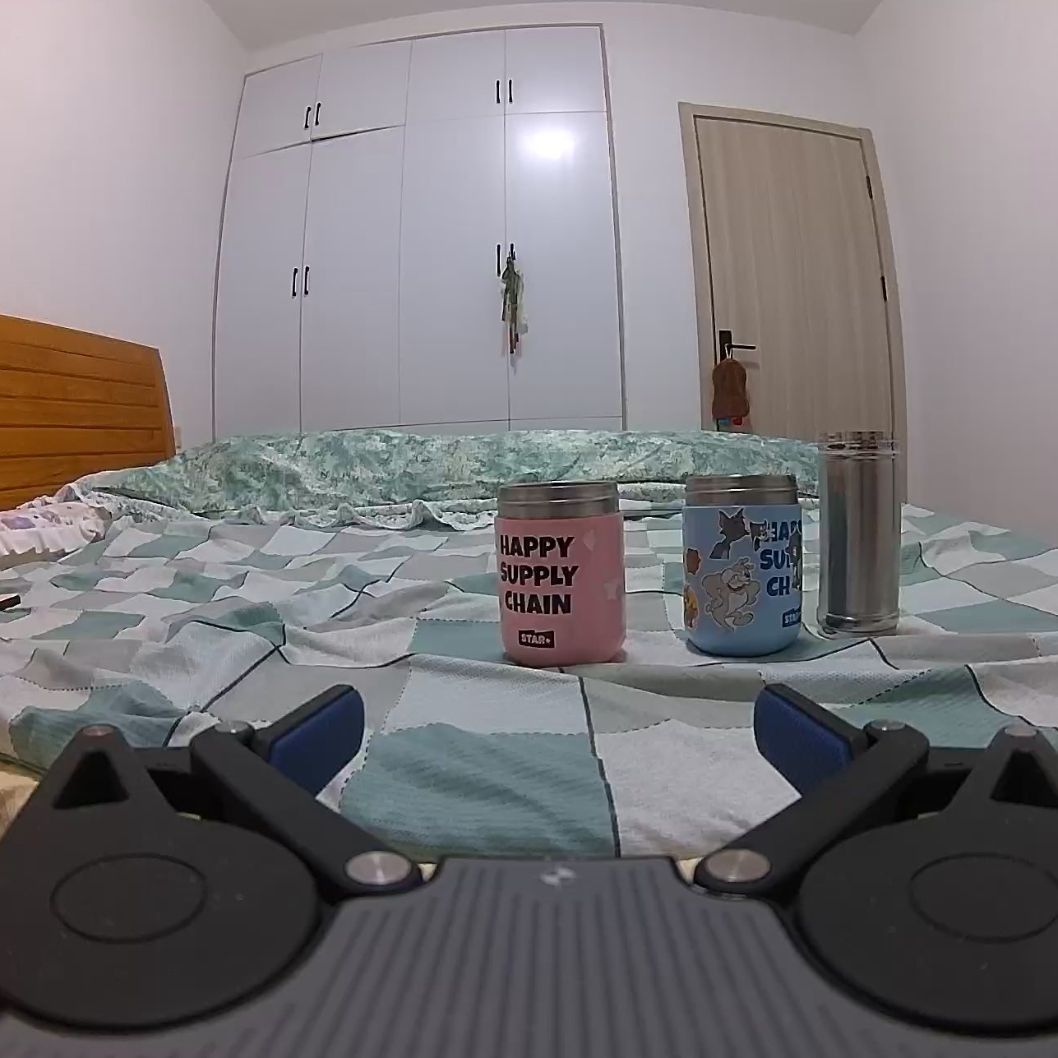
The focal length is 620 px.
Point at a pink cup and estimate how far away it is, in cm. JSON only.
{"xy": [556, 533], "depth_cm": 35.9}
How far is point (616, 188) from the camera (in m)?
2.19
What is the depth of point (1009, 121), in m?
1.27
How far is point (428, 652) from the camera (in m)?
0.40
